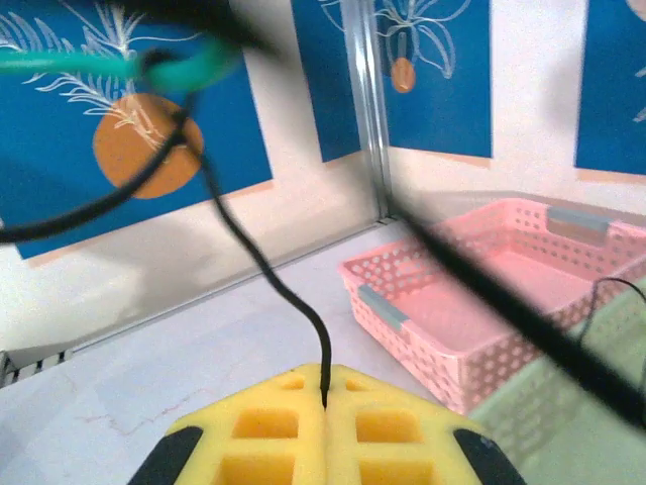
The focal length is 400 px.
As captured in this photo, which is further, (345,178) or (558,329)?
(345,178)

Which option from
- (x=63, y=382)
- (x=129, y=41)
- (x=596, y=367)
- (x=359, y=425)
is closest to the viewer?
(x=359, y=425)

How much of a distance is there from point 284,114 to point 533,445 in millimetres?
613

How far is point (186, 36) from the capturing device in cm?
60.5

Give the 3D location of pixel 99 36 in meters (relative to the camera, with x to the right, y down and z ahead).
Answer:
(-0.311, -0.288, 0.550)

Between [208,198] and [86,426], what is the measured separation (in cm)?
38.8

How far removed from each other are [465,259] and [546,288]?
0.108 metres

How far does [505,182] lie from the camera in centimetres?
60.1

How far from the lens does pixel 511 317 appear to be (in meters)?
0.449

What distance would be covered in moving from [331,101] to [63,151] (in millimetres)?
457

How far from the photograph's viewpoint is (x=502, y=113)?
566 millimetres

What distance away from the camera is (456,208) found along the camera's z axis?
0.708 m

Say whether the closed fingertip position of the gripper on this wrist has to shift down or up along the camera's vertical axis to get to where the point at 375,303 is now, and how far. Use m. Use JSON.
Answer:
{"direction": "down", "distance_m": 0.026}

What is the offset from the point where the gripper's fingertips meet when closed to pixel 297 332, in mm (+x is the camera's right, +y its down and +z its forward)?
(-32, 81, 412)

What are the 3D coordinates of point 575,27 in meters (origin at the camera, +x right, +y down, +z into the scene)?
(0.290, -0.244, 0.448)

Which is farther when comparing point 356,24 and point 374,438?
point 356,24

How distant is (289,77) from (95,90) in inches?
12.21

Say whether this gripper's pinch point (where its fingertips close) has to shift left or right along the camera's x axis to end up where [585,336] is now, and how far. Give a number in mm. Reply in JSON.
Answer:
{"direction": "right", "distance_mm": 206}

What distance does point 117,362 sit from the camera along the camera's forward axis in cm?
52.1

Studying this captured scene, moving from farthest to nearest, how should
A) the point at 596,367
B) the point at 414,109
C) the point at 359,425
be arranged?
1. the point at 414,109
2. the point at 596,367
3. the point at 359,425

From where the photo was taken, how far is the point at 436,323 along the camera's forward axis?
0.465 meters

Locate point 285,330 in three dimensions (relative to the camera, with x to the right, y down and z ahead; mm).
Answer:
(-47, 114, 515)

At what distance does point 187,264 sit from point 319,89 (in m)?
0.401

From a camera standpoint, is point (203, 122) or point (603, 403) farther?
point (203, 122)

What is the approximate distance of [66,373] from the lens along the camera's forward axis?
1.701 feet

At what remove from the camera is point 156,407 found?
429 millimetres

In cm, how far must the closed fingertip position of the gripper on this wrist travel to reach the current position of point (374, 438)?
2.2
